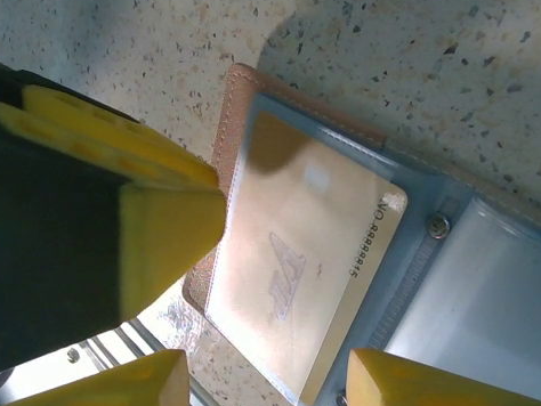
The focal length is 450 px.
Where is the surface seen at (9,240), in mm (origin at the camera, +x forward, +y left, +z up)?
(87, 52, -7)

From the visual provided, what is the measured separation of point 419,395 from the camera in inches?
2.76

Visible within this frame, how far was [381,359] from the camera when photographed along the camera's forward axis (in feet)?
0.272

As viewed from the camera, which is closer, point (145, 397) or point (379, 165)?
point (145, 397)

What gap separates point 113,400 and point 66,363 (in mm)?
296

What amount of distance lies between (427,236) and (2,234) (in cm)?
9.5

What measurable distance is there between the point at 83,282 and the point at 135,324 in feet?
0.529

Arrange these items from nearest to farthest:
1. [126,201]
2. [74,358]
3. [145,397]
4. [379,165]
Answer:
[145,397] < [126,201] < [379,165] < [74,358]

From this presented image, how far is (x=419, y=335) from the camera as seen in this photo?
0.117m

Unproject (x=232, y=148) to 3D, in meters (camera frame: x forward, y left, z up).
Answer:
(0.153, 0.013, 0.018)

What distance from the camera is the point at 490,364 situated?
10.6 cm

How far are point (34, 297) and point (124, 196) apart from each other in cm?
2.9

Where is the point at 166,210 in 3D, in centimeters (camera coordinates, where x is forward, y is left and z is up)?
(10.0, 2.3, -0.2)

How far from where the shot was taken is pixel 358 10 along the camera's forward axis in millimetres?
118

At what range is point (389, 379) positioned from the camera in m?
0.075

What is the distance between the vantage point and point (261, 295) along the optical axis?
0.501ft

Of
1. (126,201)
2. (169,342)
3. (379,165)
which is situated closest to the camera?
(126,201)

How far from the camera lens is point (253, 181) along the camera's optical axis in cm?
14.3

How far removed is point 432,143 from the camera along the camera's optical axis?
114 millimetres

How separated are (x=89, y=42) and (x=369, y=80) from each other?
0.484 ft

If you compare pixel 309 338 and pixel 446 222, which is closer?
pixel 446 222

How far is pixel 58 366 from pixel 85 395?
0.313 metres

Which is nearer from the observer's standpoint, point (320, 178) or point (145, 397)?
point (145, 397)
